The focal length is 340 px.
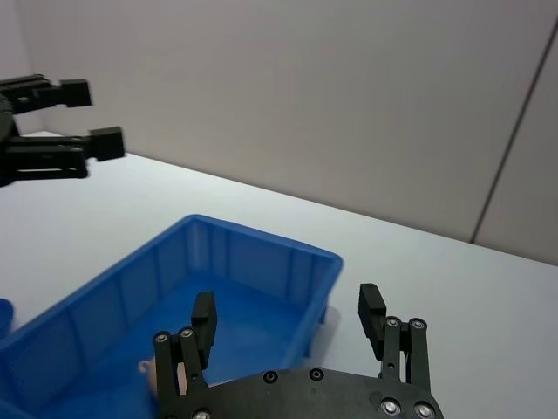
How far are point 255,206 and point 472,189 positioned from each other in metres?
0.334

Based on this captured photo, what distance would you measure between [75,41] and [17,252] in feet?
1.614

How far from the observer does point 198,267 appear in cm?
40.9

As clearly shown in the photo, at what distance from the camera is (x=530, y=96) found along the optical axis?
0.427m

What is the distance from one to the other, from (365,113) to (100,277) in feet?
1.376

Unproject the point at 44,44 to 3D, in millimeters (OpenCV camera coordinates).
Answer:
(-514, -364, 747)

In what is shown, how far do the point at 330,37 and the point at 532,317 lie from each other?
44.6cm

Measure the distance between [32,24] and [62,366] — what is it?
0.792 m

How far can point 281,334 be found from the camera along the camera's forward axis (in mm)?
340

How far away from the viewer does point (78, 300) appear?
0.269 metres

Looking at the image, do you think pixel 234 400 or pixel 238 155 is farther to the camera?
pixel 238 155

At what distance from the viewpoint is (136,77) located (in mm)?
675

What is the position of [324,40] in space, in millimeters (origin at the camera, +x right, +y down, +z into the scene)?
(69, -251, 506)

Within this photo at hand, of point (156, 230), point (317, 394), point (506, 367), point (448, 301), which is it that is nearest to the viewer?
point (317, 394)

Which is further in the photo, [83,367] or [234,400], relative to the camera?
[83,367]

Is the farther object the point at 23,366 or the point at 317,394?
the point at 23,366

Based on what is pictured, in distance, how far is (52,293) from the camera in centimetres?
38.3

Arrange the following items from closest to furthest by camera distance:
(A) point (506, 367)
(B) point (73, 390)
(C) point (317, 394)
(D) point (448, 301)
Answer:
1. (C) point (317, 394)
2. (B) point (73, 390)
3. (A) point (506, 367)
4. (D) point (448, 301)

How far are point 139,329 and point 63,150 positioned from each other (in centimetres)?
20.1

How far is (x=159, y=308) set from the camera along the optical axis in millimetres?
355

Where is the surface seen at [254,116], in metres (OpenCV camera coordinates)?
(-0.042, -0.164, 0.605)

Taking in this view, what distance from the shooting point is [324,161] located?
582 millimetres

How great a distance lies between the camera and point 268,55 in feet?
1.806
